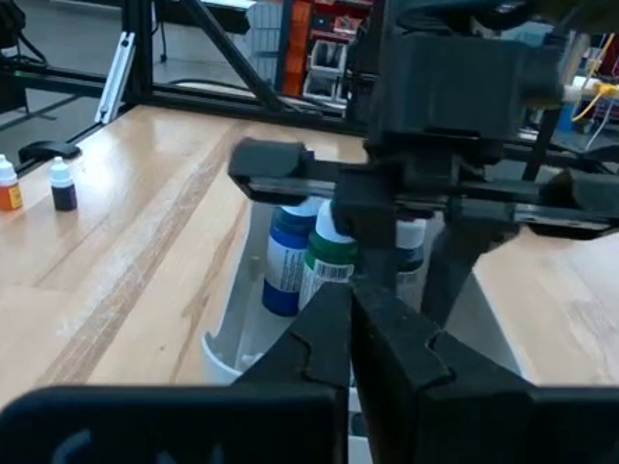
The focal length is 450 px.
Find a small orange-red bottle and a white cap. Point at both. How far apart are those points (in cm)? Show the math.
Small orange-red bottle: pixel (9, 196), depth ≈ 39.5 cm
White cap: pixel (60, 176), depth ≈ 39.9 cm
Difference in the image plane ≈ 4.8 cm
Depth difference = 39.9 - 39.5 = 0.4 cm
Distance = sqrt(difference in the image plane^2 + depth difference^2) = sqrt(4.8^2 + 0.4^2) = 4.8 cm
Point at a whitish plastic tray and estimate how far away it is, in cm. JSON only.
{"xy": [250, 330], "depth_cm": 30.4}
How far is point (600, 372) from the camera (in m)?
0.316
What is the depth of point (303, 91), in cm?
242.7
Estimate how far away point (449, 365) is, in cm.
6.4
